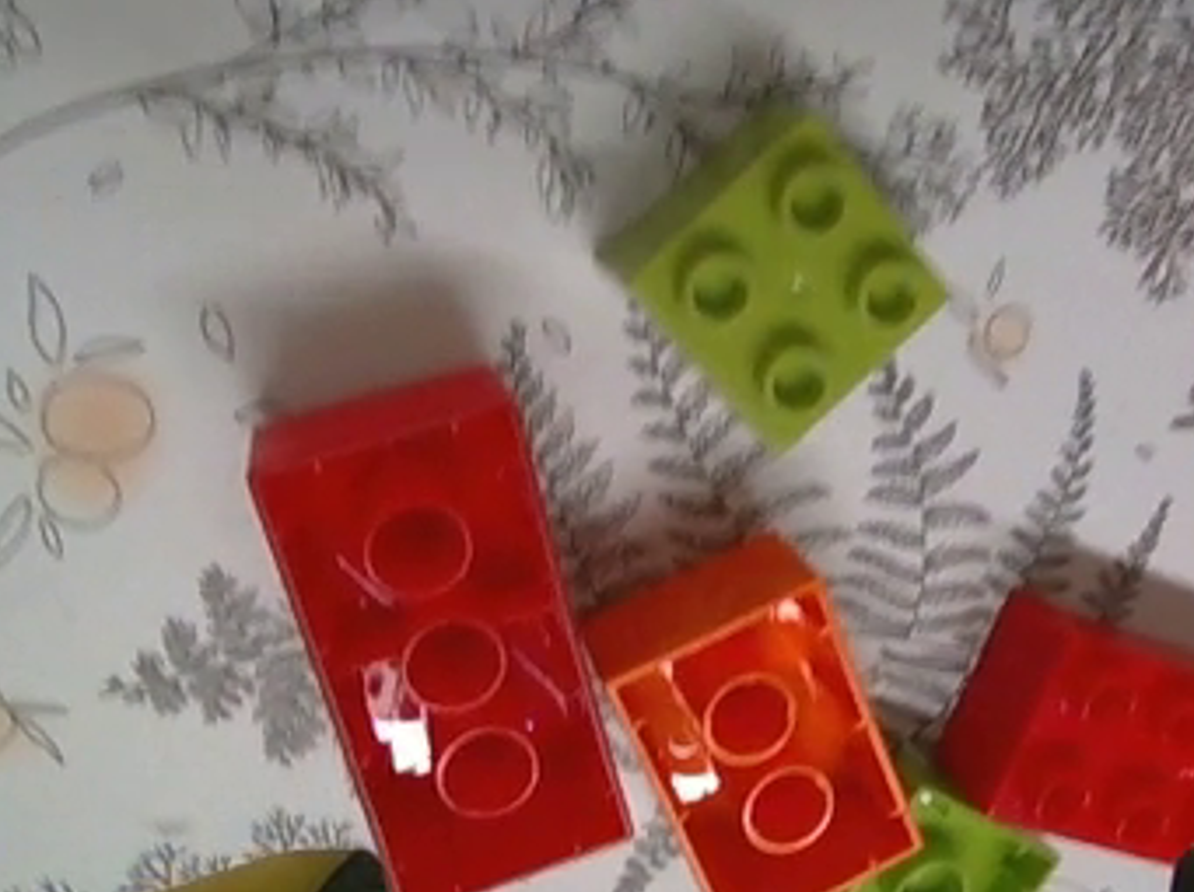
1. Trading the positions of the red lego seen at 404,515 and the green brick seen at 779,267, which of them, the green brick seen at 779,267 or the red lego seen at 404,515, moves to the left?
[A] the green brick
[B] the red lego
A
2. Someone directly behind the camera, looking where it looks, wants to face the red lego seen at 404,515. Should they turn left or right?
[A] left
[B] right
A
3. If you faced the camera, which of your ears, right or left, would be farther from the green brick seen at 779,267?
[A] right
[B] left
A
4. If this photo were turned upside down, which would then appear higher in it: the red lego seen at 404,515 or the green brick seen at 779,267?
[A] the red lego
[B] the green brick
A
